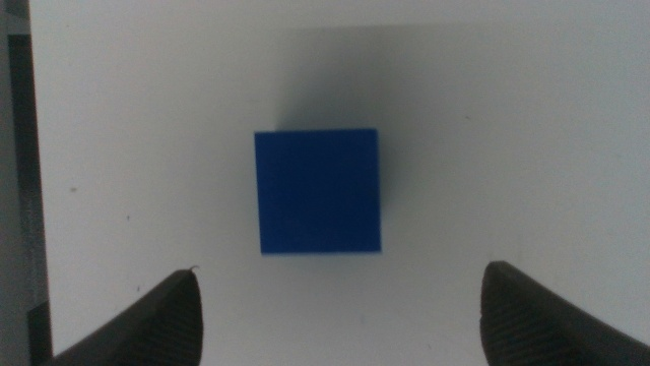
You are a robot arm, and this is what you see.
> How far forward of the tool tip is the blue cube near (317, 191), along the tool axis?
Still 73 mm.
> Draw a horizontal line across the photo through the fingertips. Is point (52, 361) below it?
Yes.
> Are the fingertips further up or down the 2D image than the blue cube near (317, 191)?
The fingertips are further down in the 2D image.
